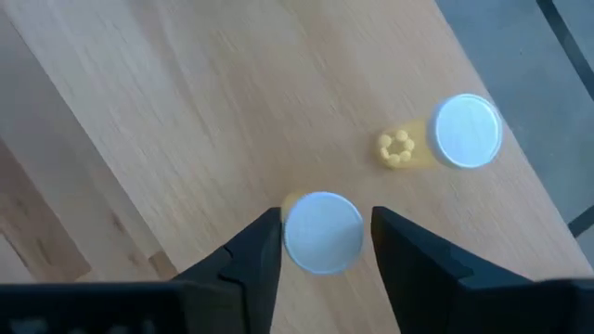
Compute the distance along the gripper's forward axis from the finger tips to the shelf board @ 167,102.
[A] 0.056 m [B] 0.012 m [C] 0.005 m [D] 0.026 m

A

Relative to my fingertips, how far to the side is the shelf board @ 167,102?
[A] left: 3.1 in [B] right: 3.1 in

A

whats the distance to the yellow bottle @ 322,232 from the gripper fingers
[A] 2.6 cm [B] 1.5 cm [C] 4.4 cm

B

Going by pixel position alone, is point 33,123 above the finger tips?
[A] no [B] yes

B

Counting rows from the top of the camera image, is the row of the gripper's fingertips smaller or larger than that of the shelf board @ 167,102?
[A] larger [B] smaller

A

